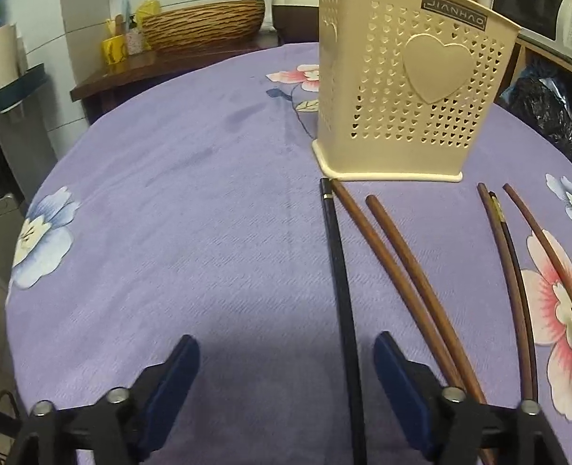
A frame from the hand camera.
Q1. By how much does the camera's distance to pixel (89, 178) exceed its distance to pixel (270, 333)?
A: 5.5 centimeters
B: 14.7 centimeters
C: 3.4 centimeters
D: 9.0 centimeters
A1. D

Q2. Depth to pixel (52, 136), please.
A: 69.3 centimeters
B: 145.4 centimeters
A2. A

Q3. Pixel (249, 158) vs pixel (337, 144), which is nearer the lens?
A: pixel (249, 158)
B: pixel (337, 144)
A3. B

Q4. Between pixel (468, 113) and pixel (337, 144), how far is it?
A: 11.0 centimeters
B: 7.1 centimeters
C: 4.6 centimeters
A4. A

